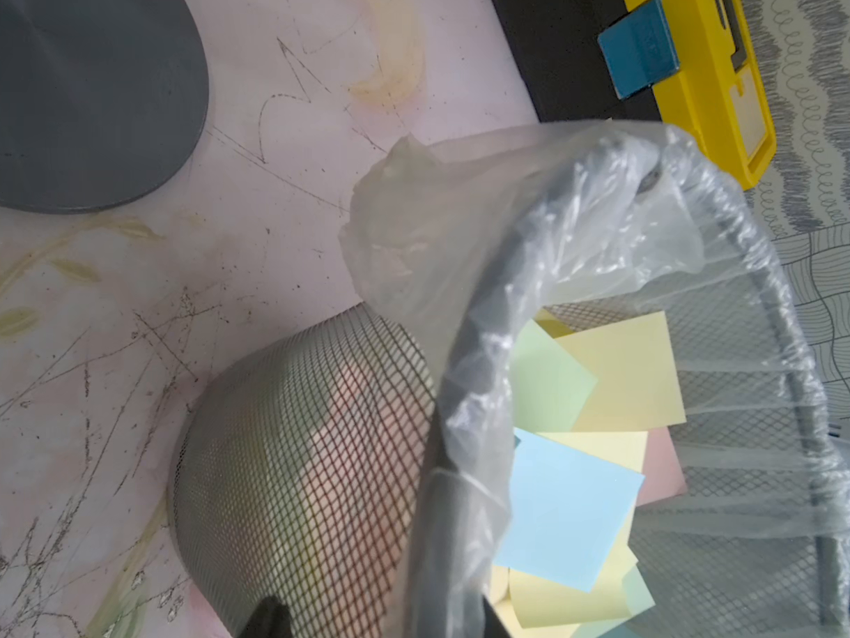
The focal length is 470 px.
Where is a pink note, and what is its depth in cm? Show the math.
Position in the image: (666, 482)
Edge pixels: (647, 442), (662, 499)
Span in the image = √((662 - 647)² + (499 - 442)²) = 59 px
Physical span ≈ 2.8 cm
Distance = focal length · physical span / span in the image = 470 · 2.8 / 59 = 22.3 cm
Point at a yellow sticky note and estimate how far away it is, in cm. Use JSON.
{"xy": [619, 447], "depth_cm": 21.4}
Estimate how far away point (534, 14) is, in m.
0.509
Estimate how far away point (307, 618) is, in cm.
13.8
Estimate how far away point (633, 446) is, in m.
0.217
